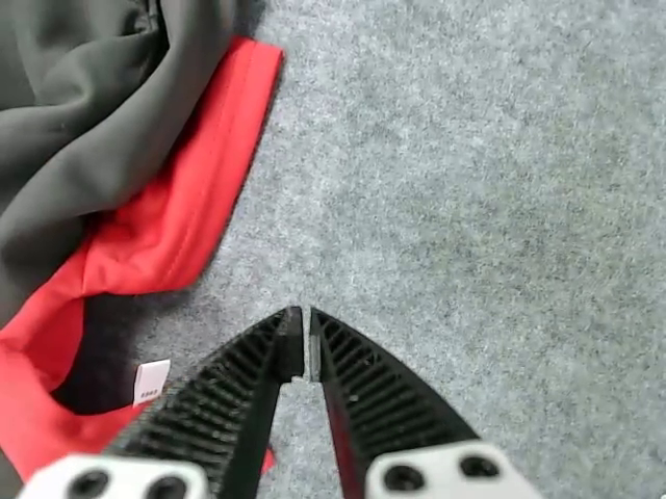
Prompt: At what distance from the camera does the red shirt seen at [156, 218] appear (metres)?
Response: About 0.179 metres.

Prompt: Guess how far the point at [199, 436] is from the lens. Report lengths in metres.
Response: Looks like 0.084 metres.

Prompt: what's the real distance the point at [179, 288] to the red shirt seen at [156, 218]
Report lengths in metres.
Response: That's roughly 0.029 metres.

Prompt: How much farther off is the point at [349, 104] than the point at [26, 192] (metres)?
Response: Something like 0.031 metres.

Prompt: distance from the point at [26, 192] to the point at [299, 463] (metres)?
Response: Just about 0.143 metres.

